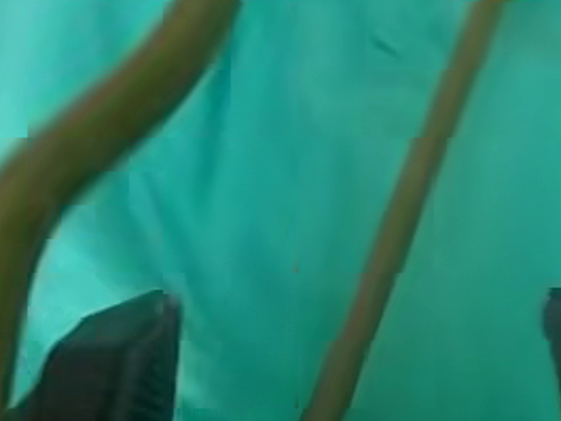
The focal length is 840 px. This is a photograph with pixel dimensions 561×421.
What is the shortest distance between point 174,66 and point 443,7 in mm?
127

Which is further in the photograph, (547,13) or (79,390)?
(547,13)

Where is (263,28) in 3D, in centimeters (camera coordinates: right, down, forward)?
(-0.4, -4.2, 19.5)

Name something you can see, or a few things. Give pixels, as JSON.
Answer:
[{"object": "wire hanger", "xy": [77, 157]}]

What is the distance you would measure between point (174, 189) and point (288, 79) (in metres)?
0.04

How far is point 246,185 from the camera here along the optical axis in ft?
0.57

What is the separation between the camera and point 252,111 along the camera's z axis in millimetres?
182

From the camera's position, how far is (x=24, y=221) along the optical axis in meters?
0.06

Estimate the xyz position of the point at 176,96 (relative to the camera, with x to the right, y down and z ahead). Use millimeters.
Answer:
(-8, -9, 69)

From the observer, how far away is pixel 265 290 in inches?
6.25

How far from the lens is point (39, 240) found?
6.3cm

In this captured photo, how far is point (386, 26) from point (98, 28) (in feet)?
0.21

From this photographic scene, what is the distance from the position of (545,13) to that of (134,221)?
0.310 ft

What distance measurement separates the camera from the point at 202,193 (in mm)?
174

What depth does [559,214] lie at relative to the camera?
0.15m

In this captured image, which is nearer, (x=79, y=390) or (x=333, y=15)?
(x=79, y=390)

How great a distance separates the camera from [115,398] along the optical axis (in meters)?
0.07
